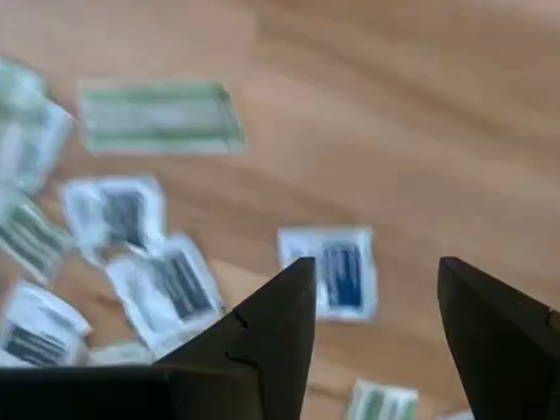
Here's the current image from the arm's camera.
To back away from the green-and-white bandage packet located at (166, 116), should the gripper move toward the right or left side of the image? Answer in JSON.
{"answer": "right"}
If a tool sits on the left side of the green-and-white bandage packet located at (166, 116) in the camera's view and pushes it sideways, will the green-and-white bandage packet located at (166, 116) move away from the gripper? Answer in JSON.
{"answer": "no"}
